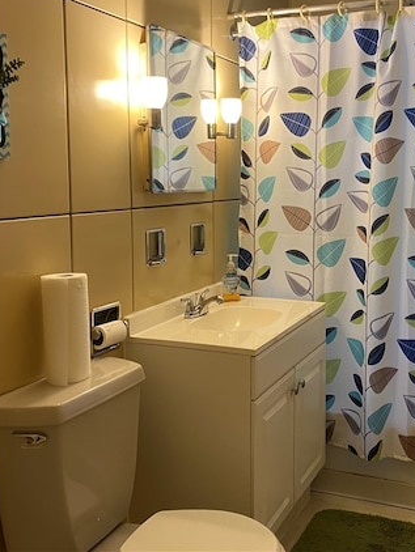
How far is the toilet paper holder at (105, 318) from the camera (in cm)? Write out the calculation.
Edge pixels: (105, 304), (108, 352)
True span ≈ 14.4 cm
Apparent span = sqrt((108 - 105)^2 + (352 - 304)^2) = 48 px
Focal length ≈ 630 px
Distance from the camera = focal length * true span / apparent span = 630 * 14.4 / 48 = 189.0 cm
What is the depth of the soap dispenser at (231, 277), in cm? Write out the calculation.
Edge pixels: (230, 254), (231, 301)
True span ≈ 19.3 cm
Apparent span = sqrt((231 - 230)^2 + (301 - 254)^2) = 47 px
Distance from the camera = focal length * true span / apparent span = 630 * 19.3 / 47 = 258.7 cm
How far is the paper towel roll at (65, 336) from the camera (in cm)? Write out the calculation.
Edge pixels: (63, 273), (68, 385)
True span ≈ 28.6 cm
Apparent span = sqrt((68 - 63)^2 + (385 - 273)^2) = 112 px
Distance from the camera = focal length * true span / apparent span = 630 * 28.6 / 112 = 160.9 cm
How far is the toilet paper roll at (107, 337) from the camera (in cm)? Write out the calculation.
Edge pixels: (92, 340), (128, 330)
True span ≈ 11.1 cm
Apparent span = sqrt((128 - 92)^2 + (340 - 330)^2) = 37 px
Distance from the camera = focal length * true span / apparent span = 630 * 11.1 / 37 = 189.0 cm
